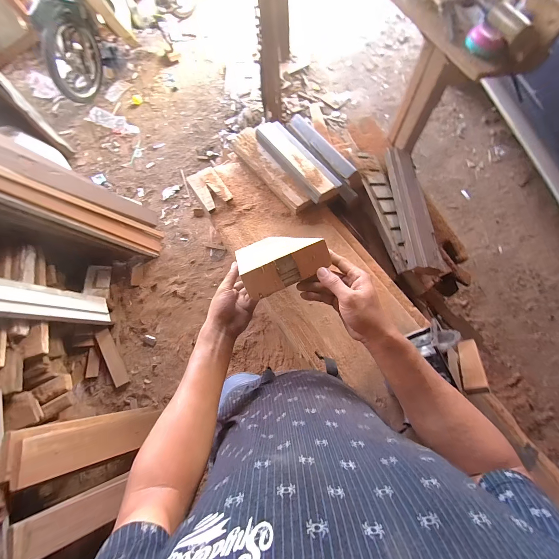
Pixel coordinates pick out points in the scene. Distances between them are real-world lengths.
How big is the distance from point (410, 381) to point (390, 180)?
90.7 centimetres

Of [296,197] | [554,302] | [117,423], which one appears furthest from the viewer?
[554,302]

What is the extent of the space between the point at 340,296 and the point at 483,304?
1.752 metres

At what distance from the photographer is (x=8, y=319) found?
110.9 cm

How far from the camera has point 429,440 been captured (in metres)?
0.361

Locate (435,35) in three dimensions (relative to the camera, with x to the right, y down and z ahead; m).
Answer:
(0.371, -0.579, 0.618)

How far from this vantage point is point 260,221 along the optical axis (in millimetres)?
1026

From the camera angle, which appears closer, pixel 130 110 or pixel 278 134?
pixel 278 134

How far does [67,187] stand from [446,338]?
179.6 cm

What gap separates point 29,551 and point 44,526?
5.9cm

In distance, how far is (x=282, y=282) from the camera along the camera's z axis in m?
0.399

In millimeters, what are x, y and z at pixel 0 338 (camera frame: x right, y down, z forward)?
(-1164, 247, 1088)

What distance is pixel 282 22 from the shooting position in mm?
2016

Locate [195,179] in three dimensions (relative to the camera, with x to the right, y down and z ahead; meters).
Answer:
(-0.355, -0.424, 1.104)

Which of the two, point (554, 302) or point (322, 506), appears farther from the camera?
point (554, 302)

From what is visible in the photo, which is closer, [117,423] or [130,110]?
[117,423]

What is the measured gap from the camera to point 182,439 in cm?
35.7

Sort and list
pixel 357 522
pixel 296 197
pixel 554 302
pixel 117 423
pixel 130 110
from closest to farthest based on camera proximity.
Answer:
pixel 357 522 → pixel 296 197 → pixel 117 423 → pixel 554 302 → pixel 130 110

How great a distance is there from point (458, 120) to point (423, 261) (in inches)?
81.00

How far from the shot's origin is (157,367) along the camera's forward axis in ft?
4.801

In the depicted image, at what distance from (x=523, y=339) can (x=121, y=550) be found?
204.4cm

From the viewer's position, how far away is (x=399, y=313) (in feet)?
2.782

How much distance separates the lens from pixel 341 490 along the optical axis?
0.687 feet
